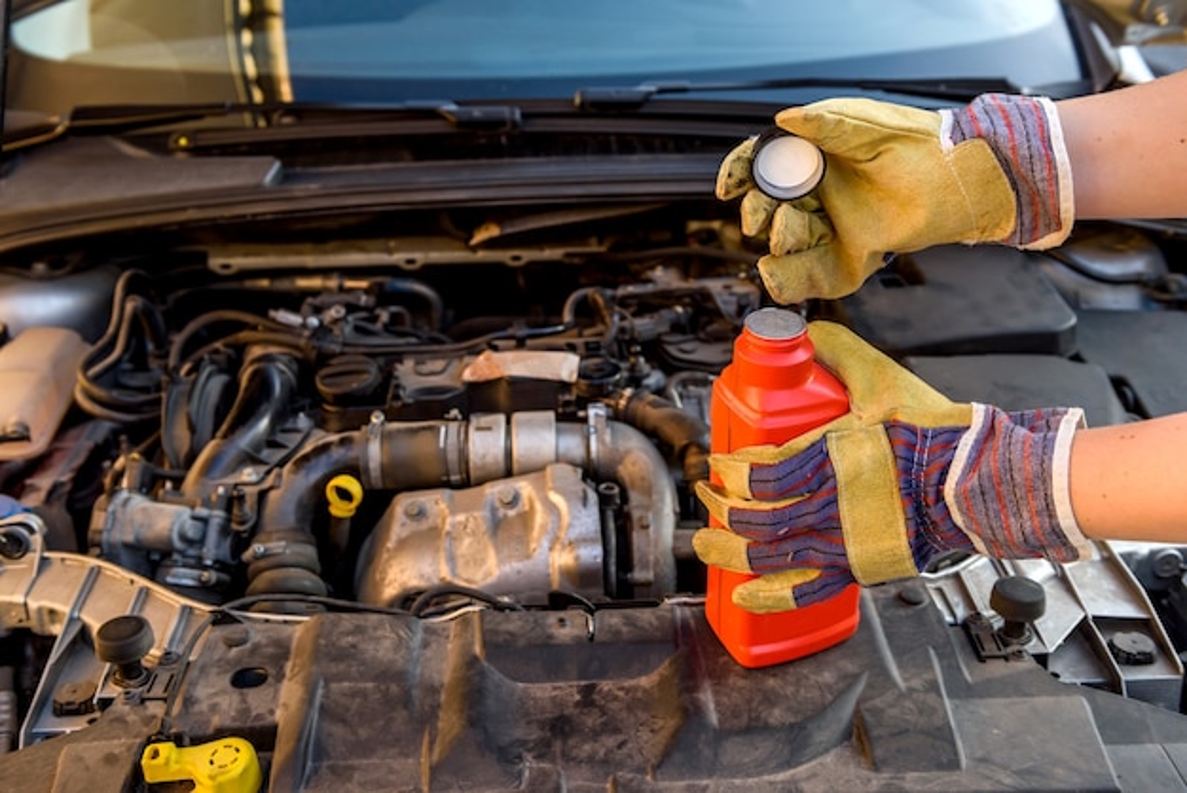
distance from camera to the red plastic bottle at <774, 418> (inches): 41
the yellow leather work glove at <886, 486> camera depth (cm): 105
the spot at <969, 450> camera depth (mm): 1042
